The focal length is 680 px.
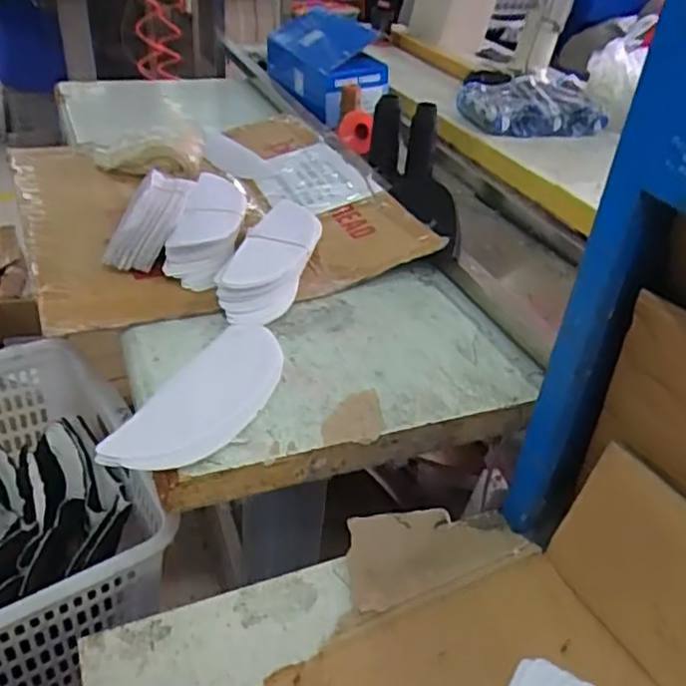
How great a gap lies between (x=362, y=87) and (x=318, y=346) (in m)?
0.75

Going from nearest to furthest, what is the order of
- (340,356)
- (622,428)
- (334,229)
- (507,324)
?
1. (622,428)
2. (340,356)
3. (507,324)
4. (334,229)

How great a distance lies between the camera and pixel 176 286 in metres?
0.80

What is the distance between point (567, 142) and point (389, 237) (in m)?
0.44

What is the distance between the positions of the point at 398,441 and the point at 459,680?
0.21m

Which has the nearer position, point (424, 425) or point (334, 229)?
point (424, 425)

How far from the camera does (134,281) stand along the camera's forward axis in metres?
0.80

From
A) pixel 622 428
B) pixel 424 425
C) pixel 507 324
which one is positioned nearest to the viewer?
pixel 622 428

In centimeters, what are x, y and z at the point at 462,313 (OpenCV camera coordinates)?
(14.3, -3.5, 81.9)

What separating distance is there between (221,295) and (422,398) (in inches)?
9.72

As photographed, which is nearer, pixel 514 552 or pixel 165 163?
pixel 514 552

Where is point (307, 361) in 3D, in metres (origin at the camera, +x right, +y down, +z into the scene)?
(-0.037, 0.019, 0.715)

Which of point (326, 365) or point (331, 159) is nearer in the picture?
point (326, 365)

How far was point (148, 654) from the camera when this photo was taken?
498 millimetres

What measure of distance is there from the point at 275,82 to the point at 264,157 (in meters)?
0.50

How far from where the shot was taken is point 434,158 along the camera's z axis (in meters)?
1.10

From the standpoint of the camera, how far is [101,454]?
1.841ft

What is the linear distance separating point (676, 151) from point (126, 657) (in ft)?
1.63

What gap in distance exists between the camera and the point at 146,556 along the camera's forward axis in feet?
2.24

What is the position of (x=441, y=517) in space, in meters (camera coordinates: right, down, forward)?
(0.083, 0.149, 0.582)

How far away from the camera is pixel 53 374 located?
0.95 metres

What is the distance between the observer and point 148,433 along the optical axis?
0.59 m

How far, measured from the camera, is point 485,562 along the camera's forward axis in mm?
570
